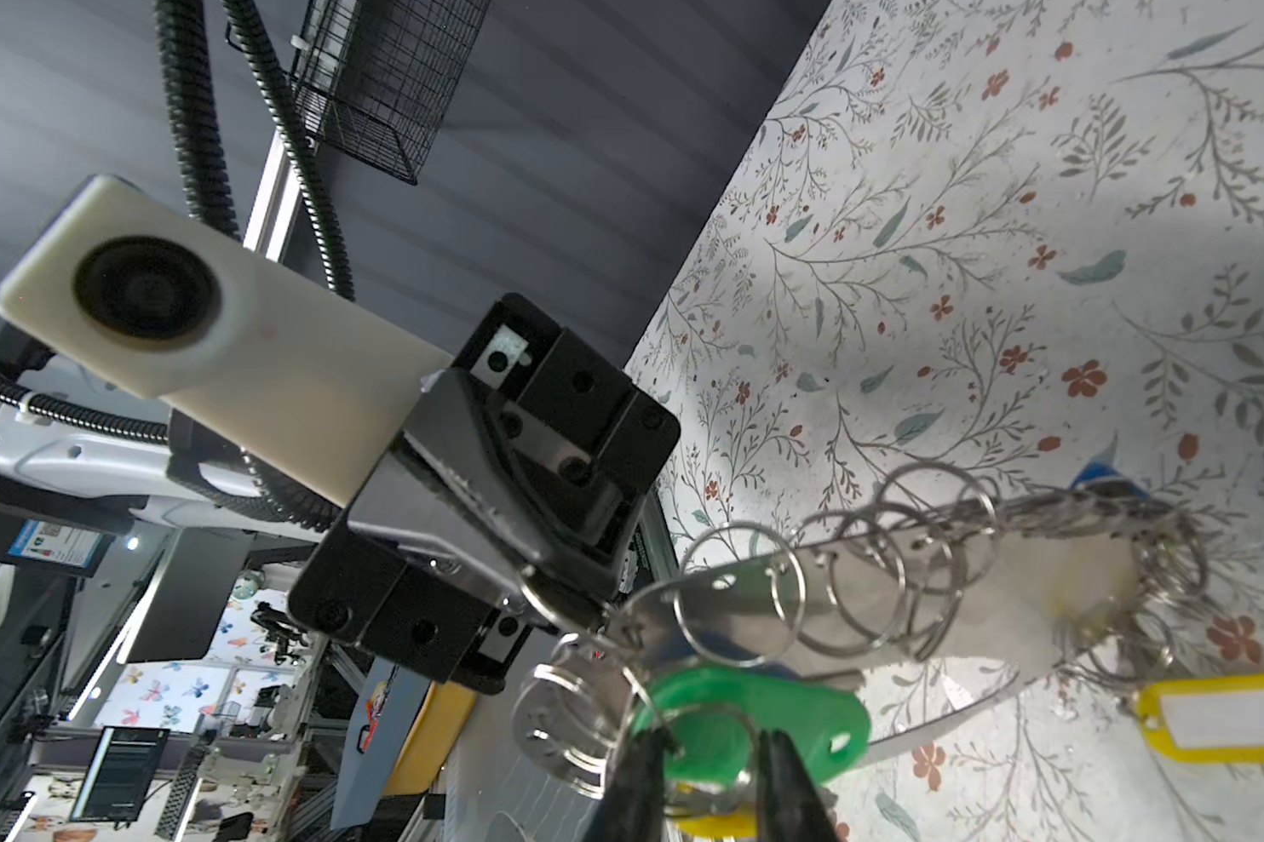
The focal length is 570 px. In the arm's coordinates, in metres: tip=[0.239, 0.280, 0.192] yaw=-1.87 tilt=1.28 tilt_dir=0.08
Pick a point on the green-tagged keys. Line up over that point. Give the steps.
Green-tagged keys: pixel (799, 713)
Where the gripper would land: (1144, 813)
Offset right in the picture ≈ -0.005 m
Offset up in the picture ≈ 0.011 m
Picture right, in the arm's axes = (cos(yaw), sin(yaw)) = (cos(-1.87), sin(-1.87)) = (-0.295, -0.956)
Picture up, in the arm's axes = (-sin(yaw), cos(yaw)) = (0.956, -0.295)
Move = offset right × picture right + offset up × picture up = -0.005 × (-0.295, -0.956) + 0.011 × (0.956, -0.295) = (0.012, 0.002) m
Goal = tip + move = (0.239, 0.280) + (0.012, 0.002) = (0.251, 0.282) m
Distance to move = √(0.012² + 0.002²) = 0.012 m
Lined up before the move (within 0.02 m)? 0.012 < 0.02, so yes
